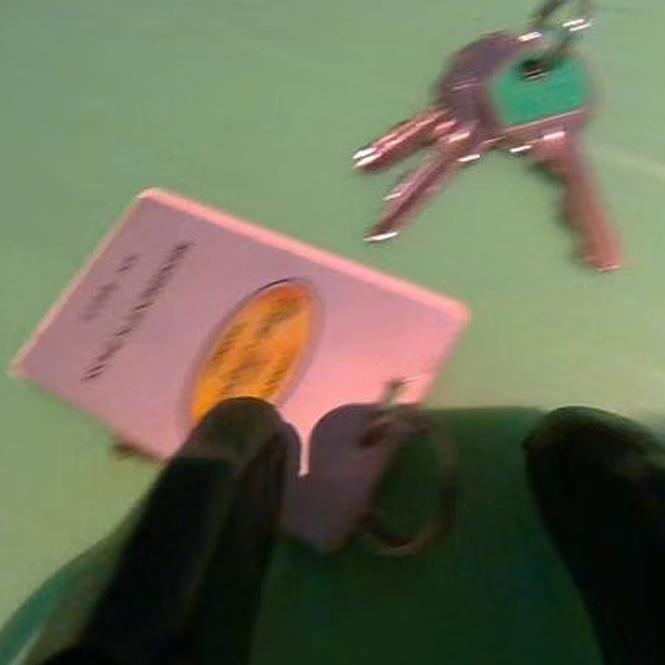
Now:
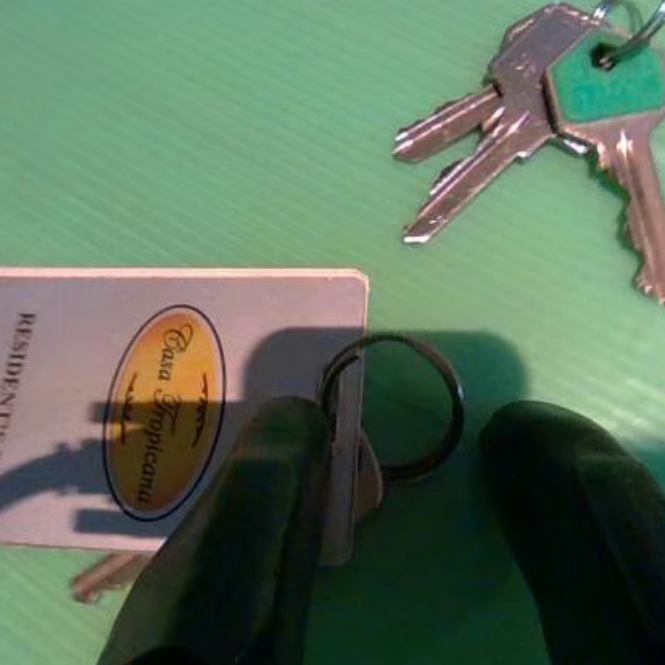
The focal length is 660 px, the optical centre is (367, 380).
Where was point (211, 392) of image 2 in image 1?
moved
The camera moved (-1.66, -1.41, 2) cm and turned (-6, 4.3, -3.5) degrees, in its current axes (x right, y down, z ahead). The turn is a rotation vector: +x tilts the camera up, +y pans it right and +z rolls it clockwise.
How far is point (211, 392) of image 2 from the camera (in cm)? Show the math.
In image 1: it moved, so can't triangulate
Depth ≈ 11.9 cm
